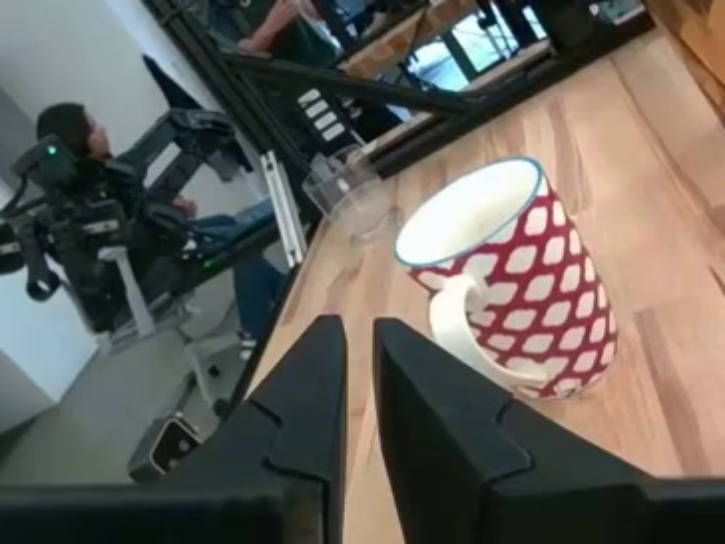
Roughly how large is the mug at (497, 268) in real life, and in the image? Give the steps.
True size ≈ 12.2 cm
Opposite edges: (454, 182), (560, 394)
Apparent size = √((560 − 454)² + (394 − 182)²) = 237 px
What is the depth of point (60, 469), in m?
3.127
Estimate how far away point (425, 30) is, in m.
1.686
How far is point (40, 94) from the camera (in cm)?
467.4
